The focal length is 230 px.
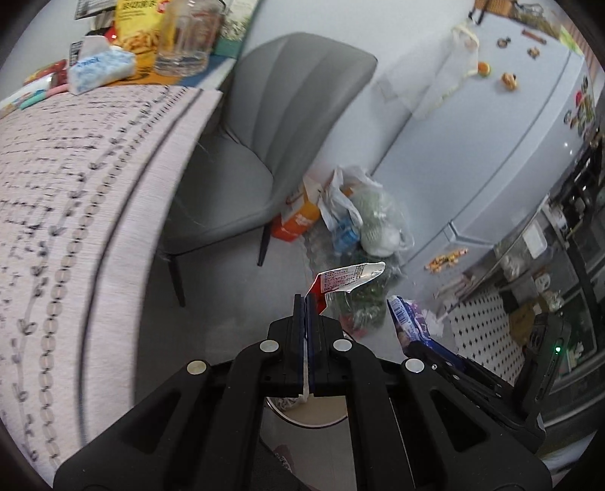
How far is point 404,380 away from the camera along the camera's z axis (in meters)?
0.061

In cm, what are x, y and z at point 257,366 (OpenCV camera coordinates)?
(-1.5, 4.1, 6.8)

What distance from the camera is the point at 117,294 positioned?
10.6 centimetres

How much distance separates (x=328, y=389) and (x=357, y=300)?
838 millimetres

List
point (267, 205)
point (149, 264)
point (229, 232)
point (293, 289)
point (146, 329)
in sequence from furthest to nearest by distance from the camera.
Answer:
1. point (293, 289)
2. point (146, 329)
3. point (267, 205)
4. point (229, 232)
5. point (149, 264)

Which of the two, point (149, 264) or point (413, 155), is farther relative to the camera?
point (413, 155)

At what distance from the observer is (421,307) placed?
1.186 metres

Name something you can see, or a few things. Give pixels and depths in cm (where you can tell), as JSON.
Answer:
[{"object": "fridge", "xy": [511, 113]}, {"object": "red-and-white wrapper", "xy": [350, 278], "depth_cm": 13.7}, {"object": "table", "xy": [76, 170]}]

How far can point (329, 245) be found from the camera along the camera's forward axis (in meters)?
0.973

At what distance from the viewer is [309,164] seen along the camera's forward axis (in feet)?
1.783

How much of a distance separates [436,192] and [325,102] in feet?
1.723

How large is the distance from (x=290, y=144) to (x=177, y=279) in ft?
1.677

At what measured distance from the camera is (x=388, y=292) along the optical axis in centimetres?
93.4

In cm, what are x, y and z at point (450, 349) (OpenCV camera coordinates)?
(89.9, 65.3, 108.8)

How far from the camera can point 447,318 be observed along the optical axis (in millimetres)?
1222

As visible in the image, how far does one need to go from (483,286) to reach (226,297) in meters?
1.540

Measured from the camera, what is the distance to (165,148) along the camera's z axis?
7.57 inches

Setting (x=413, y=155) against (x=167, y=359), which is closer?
(x=167, y=359)
